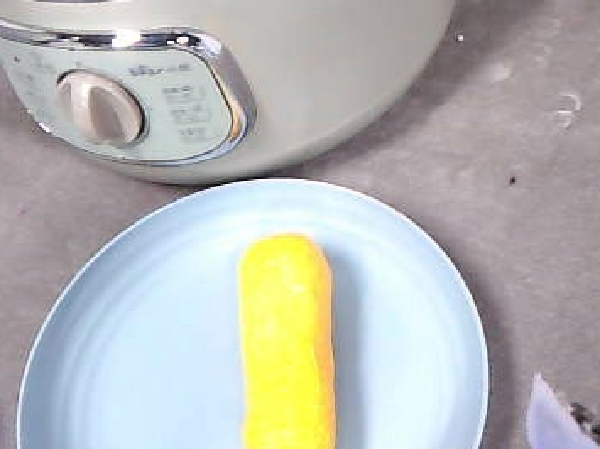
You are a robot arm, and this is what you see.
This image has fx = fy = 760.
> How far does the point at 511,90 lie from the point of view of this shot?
approx. 16.0 in
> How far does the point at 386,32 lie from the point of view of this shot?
approx. 13.9 in
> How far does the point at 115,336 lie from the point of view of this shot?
approx. 14.1 in
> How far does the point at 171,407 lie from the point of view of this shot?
approx. 13.1 in
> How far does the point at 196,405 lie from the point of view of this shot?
approx. 13.0 in
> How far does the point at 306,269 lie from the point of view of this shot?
approx. 12.6 in
